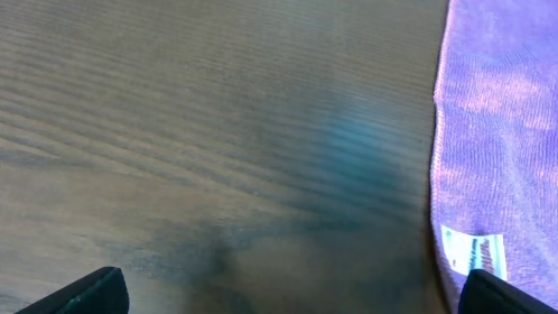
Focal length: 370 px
How far does the TCP still need to travel forward to reach the level of the purple cloth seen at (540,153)? Use a full sentence.
Looking down the gripper's axis, the fingertips are behind the purple cloth by 5.2 inches.
Along the gripper's axis, how far is the white label ahead of the jaws? Use a full sentence.
The approach depth from the fingertips to the white label is about 3.0 inches.
how much to nudge the hand left or right for the white label
Use a full sentence.
With respect to the gripper tips, the lateral displacement of the white label is 3.8 inches to the right.
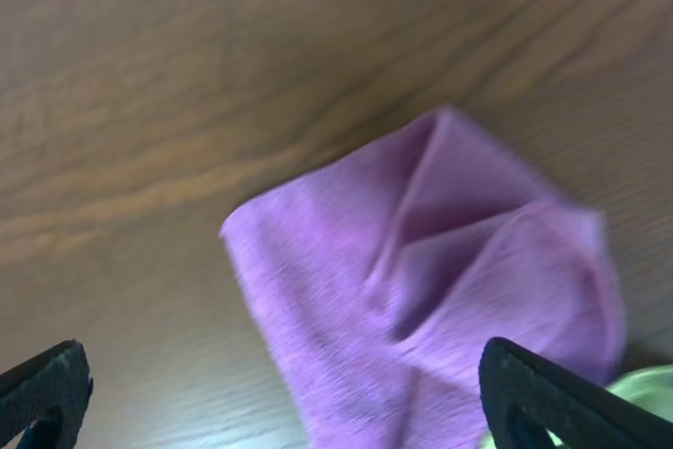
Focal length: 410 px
How far does the TCP still need to travel forward to reach the level of the green cloth seen at (648,387)? Use a full sentence.
Looking down the gripper's axis, the fingertips are behind the green cloth seen at (648,387) by 2.8 inches.
Along the gripper's axis, how far is the purple cloth seen at (415,253) ahead of the jaws? Use a full sentence.
The approach depth from the fingertips to the purple cloth seen at (415,253) is about 5.5 inches.
how much to nudge the hand left or right for the purple cloth seen at (415,253)
Use a full sentence.
With respect to the gripper tips, the lateral displacement of the purple cloth seen at (415,253) is 3.2 inches to the right.
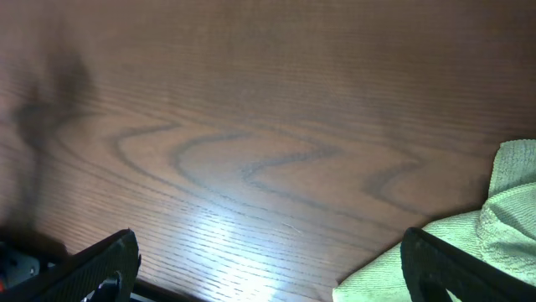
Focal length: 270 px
How far does the TCP still need to travel forward to reach the level of the green cloth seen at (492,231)? Use a full sentence.
Looking down the gripper's axis, the fingertips are behind the green cloth by 4.4 inches.
how much to nudge the hand left or right for the green cloth
Use a full sentence.
With respect to the gripper tips, the lateral displacement of the green cloth is 7.6 inches to the right.
